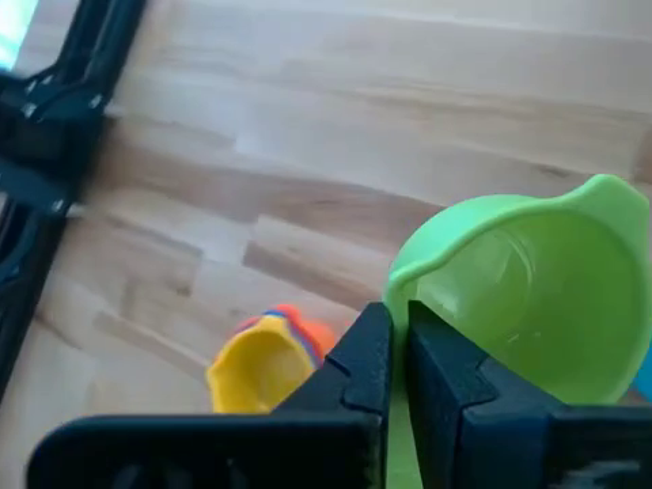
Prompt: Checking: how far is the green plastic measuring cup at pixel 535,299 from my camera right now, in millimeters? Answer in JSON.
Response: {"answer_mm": 131}

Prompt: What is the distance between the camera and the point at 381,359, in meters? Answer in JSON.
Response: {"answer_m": 0.073}

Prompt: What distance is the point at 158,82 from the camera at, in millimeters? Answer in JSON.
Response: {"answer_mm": 444}

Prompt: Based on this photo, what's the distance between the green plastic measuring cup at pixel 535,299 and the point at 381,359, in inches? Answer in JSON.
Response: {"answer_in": 3.2}

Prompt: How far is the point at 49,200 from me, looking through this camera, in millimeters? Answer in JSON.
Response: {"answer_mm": 438}

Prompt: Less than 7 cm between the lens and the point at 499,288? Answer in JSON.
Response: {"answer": false}

